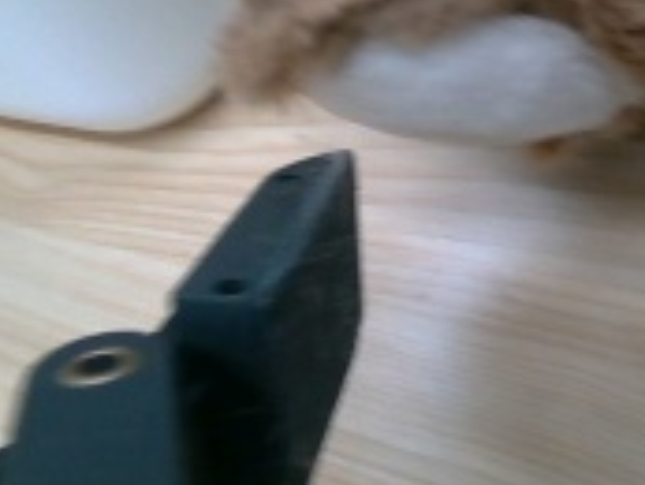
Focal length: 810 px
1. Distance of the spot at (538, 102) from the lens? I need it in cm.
10.3 centimeters
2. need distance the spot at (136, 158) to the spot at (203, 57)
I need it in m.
0.036 meters
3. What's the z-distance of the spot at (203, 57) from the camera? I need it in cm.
23.6 centimeters
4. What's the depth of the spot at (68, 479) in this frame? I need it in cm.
6.1 centimeters
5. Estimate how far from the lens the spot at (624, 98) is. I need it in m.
0.105 meters
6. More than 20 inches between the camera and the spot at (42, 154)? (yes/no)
No
